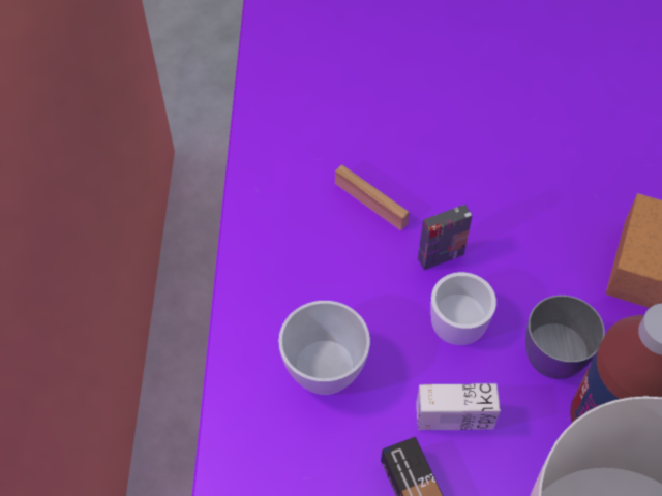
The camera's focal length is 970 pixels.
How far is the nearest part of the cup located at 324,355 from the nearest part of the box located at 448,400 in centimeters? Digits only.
4.2
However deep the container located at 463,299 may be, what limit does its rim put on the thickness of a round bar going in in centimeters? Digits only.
4.3
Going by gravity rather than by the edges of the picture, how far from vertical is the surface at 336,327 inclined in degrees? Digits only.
15
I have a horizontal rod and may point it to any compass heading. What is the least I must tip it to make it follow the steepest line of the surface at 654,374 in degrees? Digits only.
58
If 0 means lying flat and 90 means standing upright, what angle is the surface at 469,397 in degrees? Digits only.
0
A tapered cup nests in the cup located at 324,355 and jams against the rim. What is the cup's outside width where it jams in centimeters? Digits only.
6.1
